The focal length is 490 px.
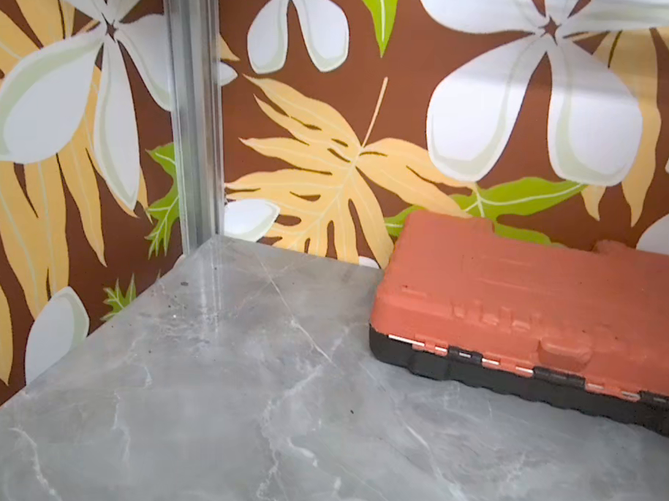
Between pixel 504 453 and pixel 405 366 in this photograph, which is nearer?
pixel 504 453

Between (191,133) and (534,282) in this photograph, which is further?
(191,133)

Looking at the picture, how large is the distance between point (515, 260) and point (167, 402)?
29.3 cm

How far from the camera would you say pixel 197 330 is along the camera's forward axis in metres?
0.391

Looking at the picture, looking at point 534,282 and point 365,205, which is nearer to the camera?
point 534,282

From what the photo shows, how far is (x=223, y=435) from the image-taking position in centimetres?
29.7

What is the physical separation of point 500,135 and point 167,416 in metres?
0.365

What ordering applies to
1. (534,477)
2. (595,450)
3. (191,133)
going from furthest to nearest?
(191,133)
(595,450)
(534,477)

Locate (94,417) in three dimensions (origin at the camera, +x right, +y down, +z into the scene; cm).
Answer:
(-15.1, 10.0, 30.2)

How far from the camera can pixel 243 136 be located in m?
0.543

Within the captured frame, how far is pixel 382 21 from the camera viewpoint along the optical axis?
466 millimetres

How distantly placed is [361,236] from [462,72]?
0.588 ft

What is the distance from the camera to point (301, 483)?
0.268m

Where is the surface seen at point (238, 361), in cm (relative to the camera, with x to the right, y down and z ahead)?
(-7.1, 7.9, 36.0)

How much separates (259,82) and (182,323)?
24.7 centimetres

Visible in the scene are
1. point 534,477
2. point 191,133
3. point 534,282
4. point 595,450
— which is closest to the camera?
point 534,477

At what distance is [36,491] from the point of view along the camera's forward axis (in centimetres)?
25.2

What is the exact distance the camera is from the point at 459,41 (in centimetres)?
45.4

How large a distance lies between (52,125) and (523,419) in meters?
0.388

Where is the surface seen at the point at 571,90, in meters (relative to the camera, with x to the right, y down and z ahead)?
(0.204, -0.125, 0.442)

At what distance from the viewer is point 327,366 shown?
363mm

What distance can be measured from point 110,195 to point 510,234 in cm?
37.8

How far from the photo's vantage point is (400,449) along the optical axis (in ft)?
0.971
